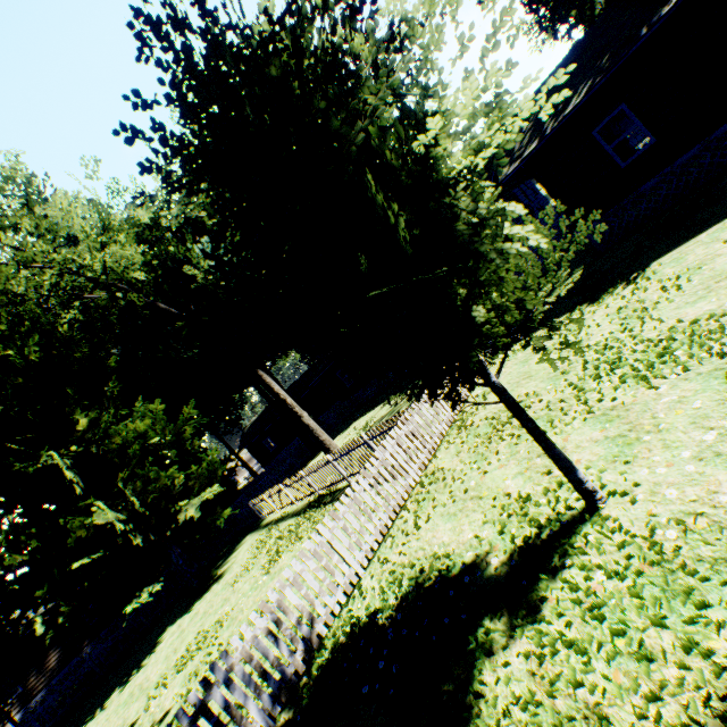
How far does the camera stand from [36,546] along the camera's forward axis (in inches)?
565

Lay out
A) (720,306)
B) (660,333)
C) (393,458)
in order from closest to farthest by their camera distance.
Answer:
1. (720,306)
2. (660,333)
3. (393,458)

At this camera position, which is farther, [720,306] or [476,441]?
[476,441]

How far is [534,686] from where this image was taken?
10.6 ft

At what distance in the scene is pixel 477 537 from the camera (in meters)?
5.43

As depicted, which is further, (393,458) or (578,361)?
(393,458)

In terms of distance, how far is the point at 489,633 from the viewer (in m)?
3.95

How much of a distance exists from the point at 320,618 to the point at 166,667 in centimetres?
933

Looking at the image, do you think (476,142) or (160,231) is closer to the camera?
(476,142)

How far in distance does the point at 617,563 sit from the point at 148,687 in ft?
47.5

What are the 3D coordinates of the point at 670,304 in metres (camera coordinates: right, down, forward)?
(5.76, -1.10, 6.81)

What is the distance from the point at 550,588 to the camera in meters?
3.81

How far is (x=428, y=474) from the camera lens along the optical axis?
8711 millimetres

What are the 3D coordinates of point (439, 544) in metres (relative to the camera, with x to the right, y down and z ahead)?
(1.25, 3.00, 6.03)

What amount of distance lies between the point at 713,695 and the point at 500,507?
3.10 m

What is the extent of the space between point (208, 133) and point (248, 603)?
40.1 feet

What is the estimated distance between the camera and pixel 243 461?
132ft

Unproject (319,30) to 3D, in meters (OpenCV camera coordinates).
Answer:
(-0.36, -2.78, 3.03)

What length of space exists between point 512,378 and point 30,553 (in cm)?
1815

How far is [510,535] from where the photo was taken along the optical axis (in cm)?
481

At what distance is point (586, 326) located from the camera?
28.8 feet

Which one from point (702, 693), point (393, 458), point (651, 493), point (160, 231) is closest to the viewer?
point (702, 693)

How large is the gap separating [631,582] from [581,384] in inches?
167
